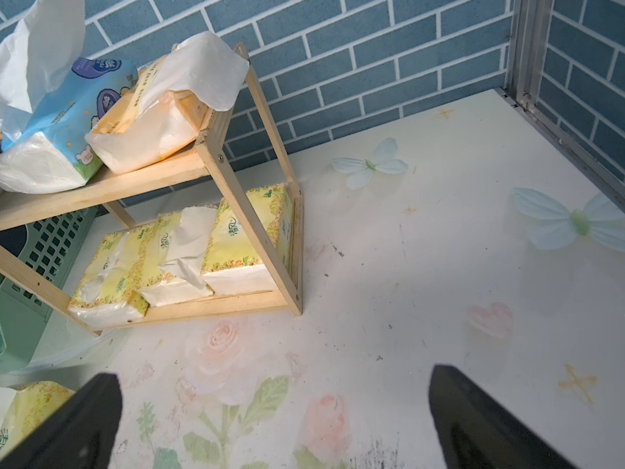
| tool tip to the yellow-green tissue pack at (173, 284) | 31.7 cm |
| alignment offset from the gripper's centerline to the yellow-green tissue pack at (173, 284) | left by 11.4 cm, down by 17.2 cm |
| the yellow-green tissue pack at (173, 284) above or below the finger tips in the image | above |
